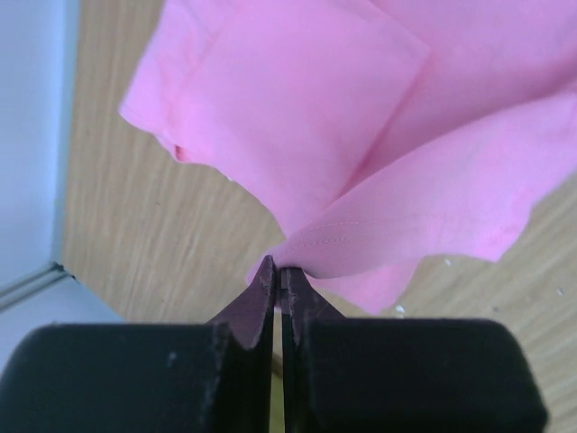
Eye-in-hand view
depth of the surface at [424, 120]
No need to be exact.
Approximately 25 centimeters.

What's the as-the-crow-flies distance from the surface at [162, 55] to the surface at [143, 310]? No need to be exact.
Approximately 36 centimeters.

Checking: how far is the surface at [165, 296] from my camera right now? No need to be exact.
Approximately 48 centimeters.

What is the distance between the camera and the surface at [143, 310]? No need to be exact.
Approximately 52 centimeters.

